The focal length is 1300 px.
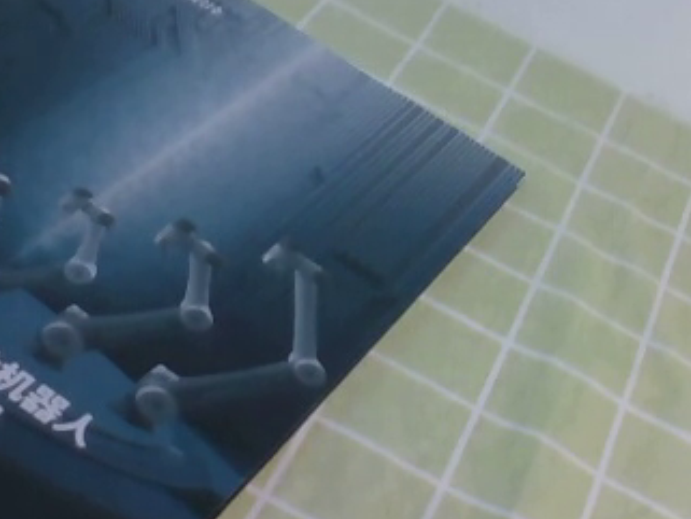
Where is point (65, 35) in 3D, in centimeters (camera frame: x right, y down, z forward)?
(-11.1, -8.9, 52.1)

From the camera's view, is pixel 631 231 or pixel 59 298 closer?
pixel 59 298

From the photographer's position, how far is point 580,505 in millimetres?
439

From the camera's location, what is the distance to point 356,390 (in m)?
0.442

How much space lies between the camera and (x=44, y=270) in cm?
42.6

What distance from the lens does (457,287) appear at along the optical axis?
499mm

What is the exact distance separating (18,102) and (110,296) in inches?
3.83

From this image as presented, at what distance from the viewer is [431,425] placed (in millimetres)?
441

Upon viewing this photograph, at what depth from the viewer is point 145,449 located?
1.275 ft

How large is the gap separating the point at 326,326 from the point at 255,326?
0.027 metres

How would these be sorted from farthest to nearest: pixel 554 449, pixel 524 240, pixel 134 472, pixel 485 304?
1. pixel 524 240
2. pixel 485 304
3. pixel 554 449
4. pixel 134 472

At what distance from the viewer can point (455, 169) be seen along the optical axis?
55.0 cm

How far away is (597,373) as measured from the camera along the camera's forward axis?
490 millimetres

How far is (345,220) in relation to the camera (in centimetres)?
50.0

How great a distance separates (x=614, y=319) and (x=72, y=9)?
25.1 cm

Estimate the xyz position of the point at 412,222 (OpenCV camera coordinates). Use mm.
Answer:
(26, -14, 514)

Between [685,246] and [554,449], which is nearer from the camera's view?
[554,449]

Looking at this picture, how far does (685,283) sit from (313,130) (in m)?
0.169

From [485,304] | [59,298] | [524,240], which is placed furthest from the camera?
[524,240]

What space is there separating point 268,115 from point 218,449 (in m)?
0.175

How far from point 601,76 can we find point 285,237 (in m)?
0.241

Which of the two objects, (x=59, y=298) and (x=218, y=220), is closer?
(x=59, y=298)

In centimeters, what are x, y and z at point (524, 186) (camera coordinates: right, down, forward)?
(7.7, -3.1, 56.2)
